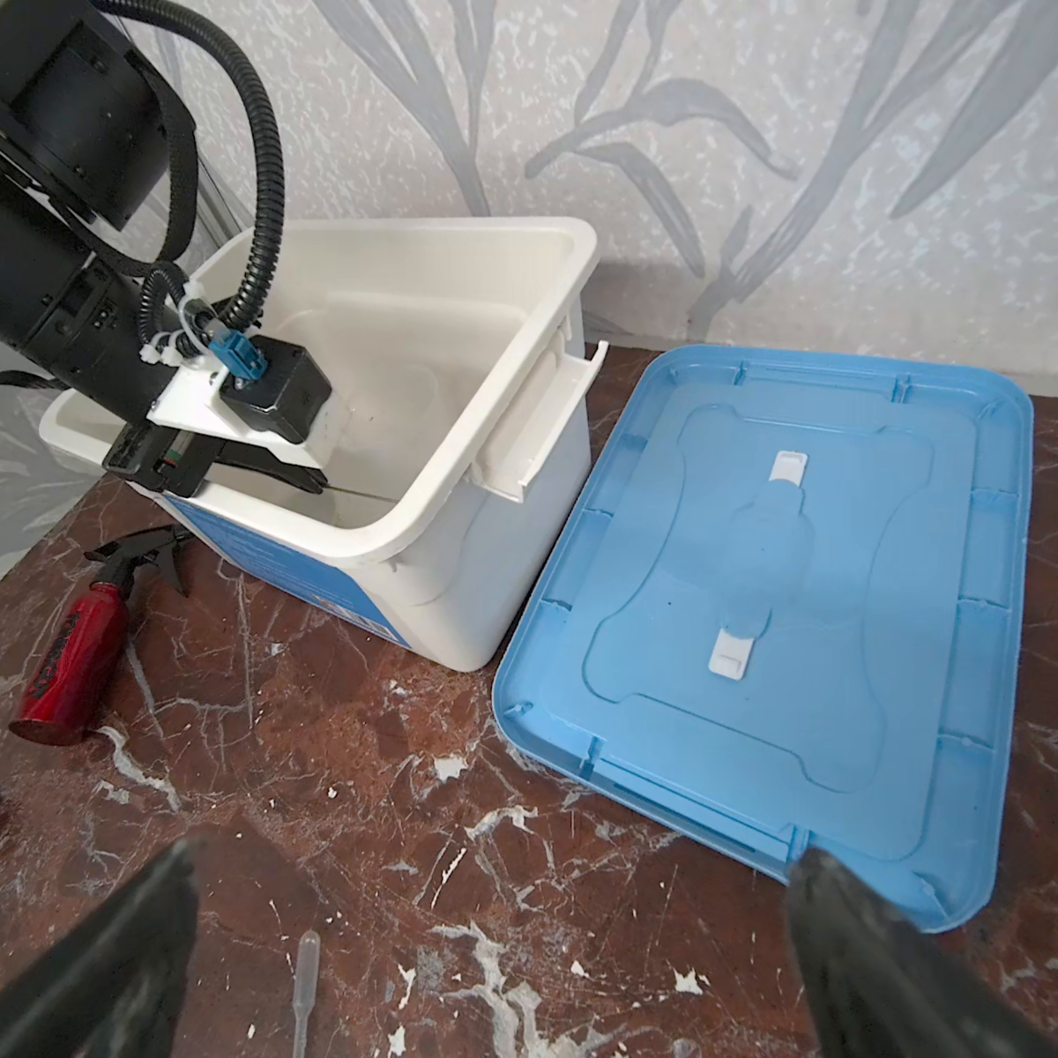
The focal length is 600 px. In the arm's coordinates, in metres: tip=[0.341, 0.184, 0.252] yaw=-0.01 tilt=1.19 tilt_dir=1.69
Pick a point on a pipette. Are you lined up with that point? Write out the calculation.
Pipette: at (307, 971)
Where the gripper would land if lowered straight down: (633, 1002)
Error right in the picture ≈ -0.171 m
Error up in the picture ≈ 0.017 m
Picture right, in the arm's axes = (cos(yaw), sin(yaw)) = (cos(-0.01), sin(-0.01)) = (1.000, -0.010)
Picture up, in the arm's axes = (-sin(yaw), cos(yaw)) = (0.010, 1.000)
Move = error right · picture right + error up · picture up = -0.171 · (1.000, -0.010) + 0.017 · (0.010, 1.000) = (-0.171, 0.019) m
Goal = tip + move = (0.341, 0.184) + (-0.171, 0.019) = (0.170, 0.203) m
Distance to move = √((-0.171)² + 0.019²) = 0.172 m
Lined up (within 0.02 m)? 0.172 ≥ 0.02, so no
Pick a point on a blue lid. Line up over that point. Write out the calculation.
Blue lid: at (805, 549)
Where the gripper would land if lowered straight down: (633, 1002)
Error right in the picture ≈ 0.141 m
Error up in the picture ≈ 0.208 m
Picture right, in the arm's axes = (cos(yaw), sin(yaw)) = (cos(-0.01), sin(-0.01)) = (1.000, -0.010)
Picture up, in the arm's axes = (-sin(yaw), cos(yaw)) = (0.010, 1.000)
Move = error right · picture right + error up · picture up = 0.141 · (1.000, -0.010) + 0.208 · (0.010, 1.000) = (0.143, 0.207) m
Goal = tip + move = (0.341, 0.184) + (0.143, 0.207) = (0.484, 0.391) m
Distance to move = √(0.143² + 0.207²) = 0.252 m
Lined up before moving (within 0.02 m)? 0.252 ≥ 0.02, so no
